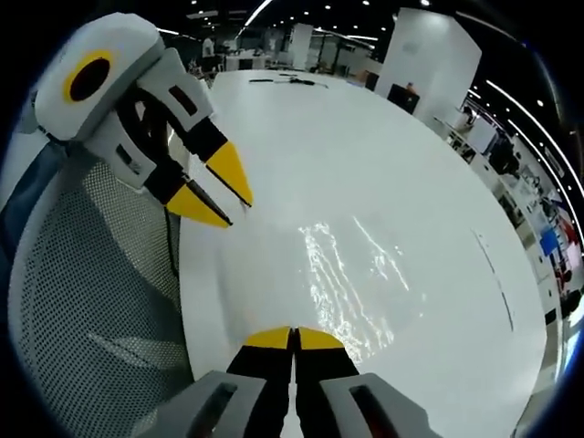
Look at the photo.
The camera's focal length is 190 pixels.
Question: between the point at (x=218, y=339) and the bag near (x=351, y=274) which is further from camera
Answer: the bag near (x=351, y=274)

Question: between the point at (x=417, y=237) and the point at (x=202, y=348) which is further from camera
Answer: the point at (x=417, y=237)

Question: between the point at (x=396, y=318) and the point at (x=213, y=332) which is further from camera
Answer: the point at (x=396, y=318)

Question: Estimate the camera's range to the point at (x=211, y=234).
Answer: about 0.215 m

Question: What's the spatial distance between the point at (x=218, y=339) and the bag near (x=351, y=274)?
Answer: about 0.159 m

